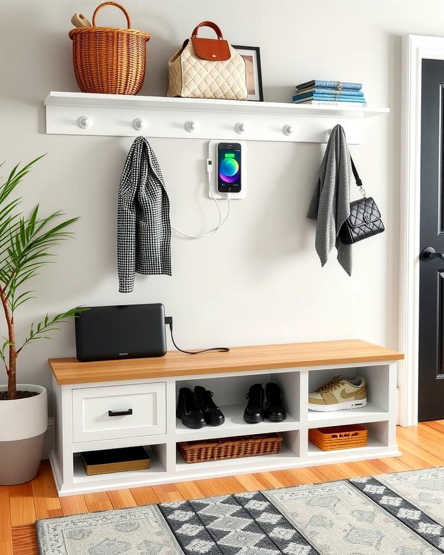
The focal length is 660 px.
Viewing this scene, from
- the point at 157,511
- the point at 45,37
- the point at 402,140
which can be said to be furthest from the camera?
the point at 402,140

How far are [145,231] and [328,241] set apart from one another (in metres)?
0.88

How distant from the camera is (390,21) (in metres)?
3.34

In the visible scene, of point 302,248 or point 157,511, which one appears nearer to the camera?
point 157,511

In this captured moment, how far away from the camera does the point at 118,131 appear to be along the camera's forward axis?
293cm

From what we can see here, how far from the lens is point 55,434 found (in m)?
2.93

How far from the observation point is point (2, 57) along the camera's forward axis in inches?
110

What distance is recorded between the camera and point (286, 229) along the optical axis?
3246 millimetres

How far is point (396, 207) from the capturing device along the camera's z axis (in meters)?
3.43

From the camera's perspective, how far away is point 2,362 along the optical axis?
2.89 m

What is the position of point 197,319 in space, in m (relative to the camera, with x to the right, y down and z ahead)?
(-0.12, 0.20, 3.13)

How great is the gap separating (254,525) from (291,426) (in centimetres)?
67

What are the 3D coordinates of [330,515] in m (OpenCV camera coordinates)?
(0.39, 0.86, 2.38)

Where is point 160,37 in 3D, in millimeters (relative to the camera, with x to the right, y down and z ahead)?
(-279, -1091, 2982)

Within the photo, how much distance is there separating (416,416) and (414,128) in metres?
1.51

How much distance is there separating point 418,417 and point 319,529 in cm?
144

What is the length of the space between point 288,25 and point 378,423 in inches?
77.0

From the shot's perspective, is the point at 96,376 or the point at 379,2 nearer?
the point at 96,376

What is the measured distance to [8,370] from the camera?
271cm

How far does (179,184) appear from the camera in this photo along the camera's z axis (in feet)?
10.0

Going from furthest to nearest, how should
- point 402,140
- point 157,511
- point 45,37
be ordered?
point 402,140 → point 45,37 → point 157,511

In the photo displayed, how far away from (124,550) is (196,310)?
1252mm
